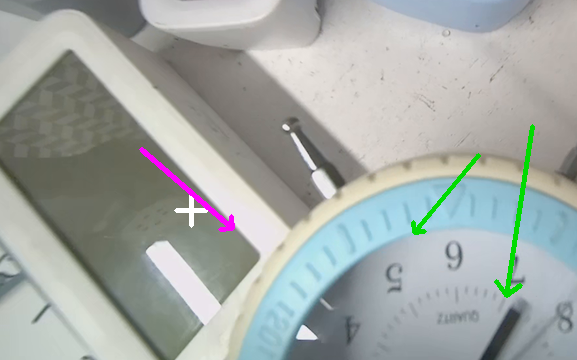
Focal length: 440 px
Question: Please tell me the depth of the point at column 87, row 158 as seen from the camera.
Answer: The point at column 87, row 158 is at a depth of 18.4 cm.

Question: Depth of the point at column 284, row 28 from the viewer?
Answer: The camera sees the point at column 284, row 28 at a depth of 19.3 cm.

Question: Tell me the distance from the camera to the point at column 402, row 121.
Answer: The range from the camera to the point at column 402, row 121 is 19.5 cm.

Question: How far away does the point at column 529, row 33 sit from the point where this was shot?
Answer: In camera coordinates, the point at column 529, row 33 has a depth of 17.6 cm.

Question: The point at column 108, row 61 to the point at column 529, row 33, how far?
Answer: Going straight from the point at column 108, row 61 to the point at column 529, row 33 covers 17.3 cm.

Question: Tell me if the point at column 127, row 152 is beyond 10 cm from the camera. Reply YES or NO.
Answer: YES

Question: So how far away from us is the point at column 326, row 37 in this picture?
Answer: Relative to the camera, the point at column 326, row 37 sits at a depth of 21.0 cm.

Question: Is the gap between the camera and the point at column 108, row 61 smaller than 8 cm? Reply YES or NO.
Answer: NO

